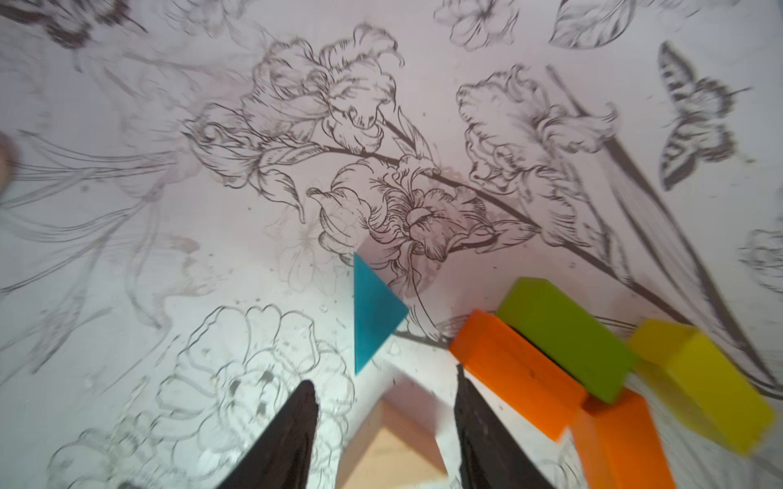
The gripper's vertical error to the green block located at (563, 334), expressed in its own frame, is 0.021 meters down.
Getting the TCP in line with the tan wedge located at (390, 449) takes 0.002 meters to the right and 0.061 meters down.
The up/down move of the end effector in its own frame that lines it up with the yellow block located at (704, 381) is 0.045 meters down.
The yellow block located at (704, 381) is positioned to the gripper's right.
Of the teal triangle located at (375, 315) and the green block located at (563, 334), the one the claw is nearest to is the teal triangle.
